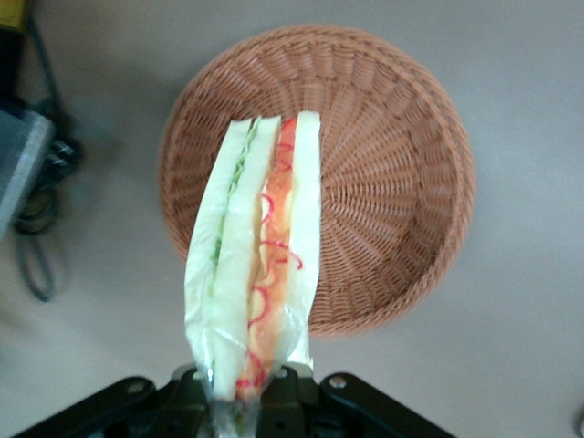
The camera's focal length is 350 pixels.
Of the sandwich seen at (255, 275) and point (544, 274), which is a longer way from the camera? point (544, 274)
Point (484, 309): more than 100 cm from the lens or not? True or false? False.
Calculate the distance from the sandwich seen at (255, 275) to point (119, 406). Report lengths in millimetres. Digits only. 61
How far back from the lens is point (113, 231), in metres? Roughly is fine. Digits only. 0.43
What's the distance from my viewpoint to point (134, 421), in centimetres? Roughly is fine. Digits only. 10
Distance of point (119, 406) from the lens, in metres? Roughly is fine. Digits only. 0.10
